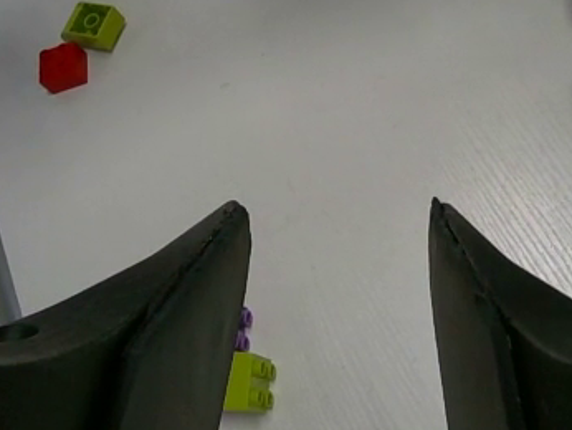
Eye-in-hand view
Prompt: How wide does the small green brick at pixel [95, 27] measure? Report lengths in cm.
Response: 4.3cm

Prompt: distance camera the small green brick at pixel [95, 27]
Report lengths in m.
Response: 0.528m

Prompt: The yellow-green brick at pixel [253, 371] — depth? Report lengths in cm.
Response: 37.5cm

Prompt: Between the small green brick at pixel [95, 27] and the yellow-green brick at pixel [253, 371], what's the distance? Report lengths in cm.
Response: 31.6cm

